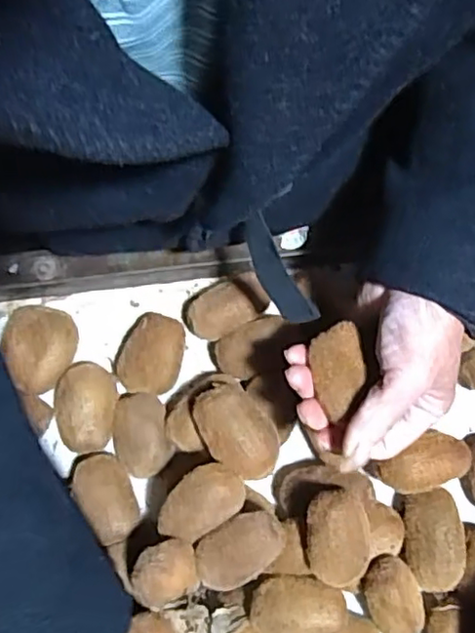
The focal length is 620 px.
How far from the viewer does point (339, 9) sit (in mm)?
205

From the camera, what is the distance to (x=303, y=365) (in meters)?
0.382

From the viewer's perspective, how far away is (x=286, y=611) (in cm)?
39.0

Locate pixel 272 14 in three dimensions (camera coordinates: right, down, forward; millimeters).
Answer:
(13, -90, 200)

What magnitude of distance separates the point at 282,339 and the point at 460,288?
175mm

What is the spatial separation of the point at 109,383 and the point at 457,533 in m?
0.288

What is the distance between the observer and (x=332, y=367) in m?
0.369

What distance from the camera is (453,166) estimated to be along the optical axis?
34.2 cm

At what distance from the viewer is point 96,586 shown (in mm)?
366

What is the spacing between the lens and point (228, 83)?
0.227m

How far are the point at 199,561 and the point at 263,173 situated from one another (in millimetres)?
270

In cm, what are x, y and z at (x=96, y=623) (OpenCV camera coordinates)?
(-7.7, 17.5, 35.0)

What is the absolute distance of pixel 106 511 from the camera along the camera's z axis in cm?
46.5

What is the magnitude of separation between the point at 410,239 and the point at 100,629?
0.281 meters

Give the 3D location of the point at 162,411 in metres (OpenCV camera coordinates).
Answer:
(-0.053, 0.077, 0.491)

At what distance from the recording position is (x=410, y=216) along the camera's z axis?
13.83 inches
